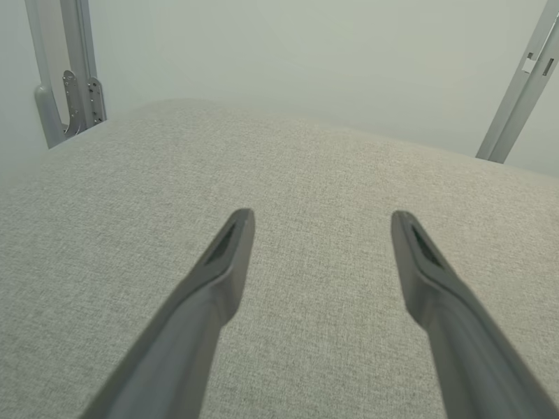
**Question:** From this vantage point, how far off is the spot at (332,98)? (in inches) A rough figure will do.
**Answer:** 31in

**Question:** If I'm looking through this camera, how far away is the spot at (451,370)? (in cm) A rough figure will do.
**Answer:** 6cm

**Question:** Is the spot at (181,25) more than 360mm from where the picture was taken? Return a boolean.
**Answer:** True

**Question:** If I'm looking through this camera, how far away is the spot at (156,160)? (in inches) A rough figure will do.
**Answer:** 14in

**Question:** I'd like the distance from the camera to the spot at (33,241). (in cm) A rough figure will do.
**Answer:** 25cm

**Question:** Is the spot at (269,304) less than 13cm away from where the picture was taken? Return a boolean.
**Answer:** False

